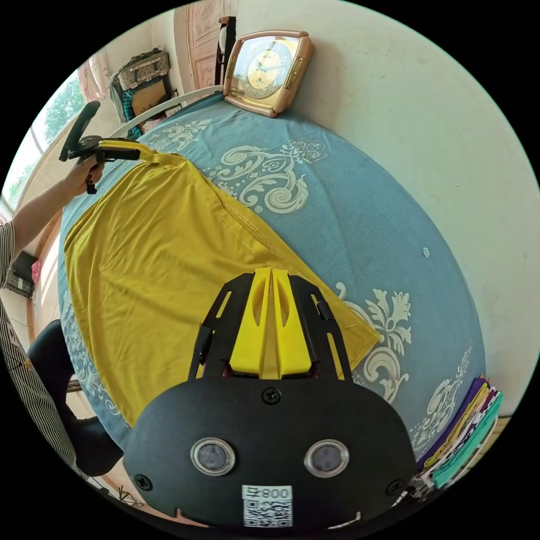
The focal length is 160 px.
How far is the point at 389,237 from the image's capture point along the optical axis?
0.245 metres

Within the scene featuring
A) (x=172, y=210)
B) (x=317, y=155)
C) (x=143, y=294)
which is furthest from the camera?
(x=317, y=155)

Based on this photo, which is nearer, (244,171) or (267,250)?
(267,250)

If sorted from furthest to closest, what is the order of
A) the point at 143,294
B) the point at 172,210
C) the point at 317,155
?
the point at 317,155 → the point at 172,210 → the point at 143,294

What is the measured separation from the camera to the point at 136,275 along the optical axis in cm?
20.7

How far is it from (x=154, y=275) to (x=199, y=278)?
3.22 inches

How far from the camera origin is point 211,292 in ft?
0.683

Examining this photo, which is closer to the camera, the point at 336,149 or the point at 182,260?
the point at 182,260

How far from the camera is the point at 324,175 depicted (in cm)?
27.9

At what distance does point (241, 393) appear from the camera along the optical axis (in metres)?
0.045

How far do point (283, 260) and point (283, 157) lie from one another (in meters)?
0.250

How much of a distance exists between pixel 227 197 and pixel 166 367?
288mm

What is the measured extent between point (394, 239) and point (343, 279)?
0.486 ft

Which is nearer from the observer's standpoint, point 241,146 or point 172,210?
point 172,210

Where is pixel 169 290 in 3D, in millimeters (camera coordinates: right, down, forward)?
(-152, 24, 205)

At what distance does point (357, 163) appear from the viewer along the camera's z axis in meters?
0.298

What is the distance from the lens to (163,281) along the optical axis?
8.18 inches

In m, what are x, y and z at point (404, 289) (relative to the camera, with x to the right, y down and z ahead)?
(0.235, 0.027, 0.220)

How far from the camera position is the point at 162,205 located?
0.245 meters

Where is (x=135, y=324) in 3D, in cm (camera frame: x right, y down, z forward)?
(-21.6, 8.0, 18.5)

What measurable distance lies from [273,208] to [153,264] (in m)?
0.220

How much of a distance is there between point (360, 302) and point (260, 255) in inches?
6.51

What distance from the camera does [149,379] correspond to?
16.4 centimetres
